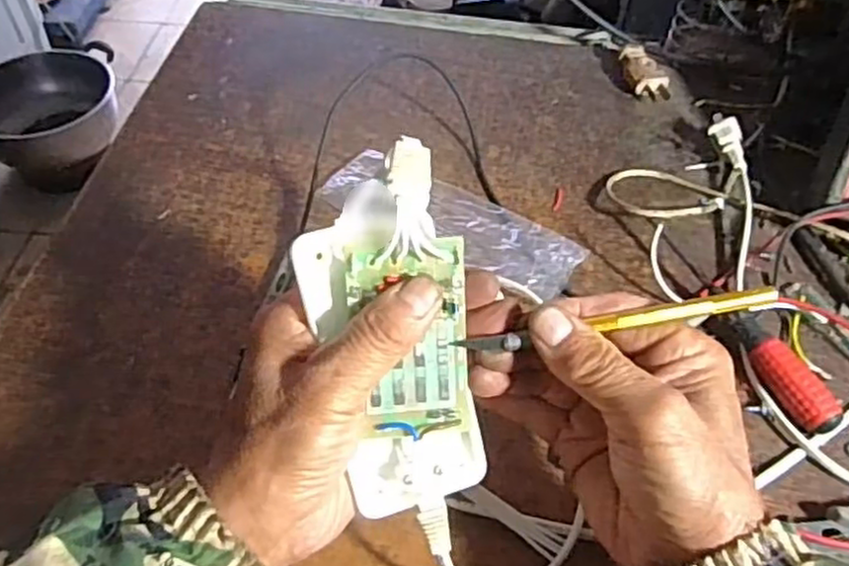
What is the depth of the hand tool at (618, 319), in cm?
30.6
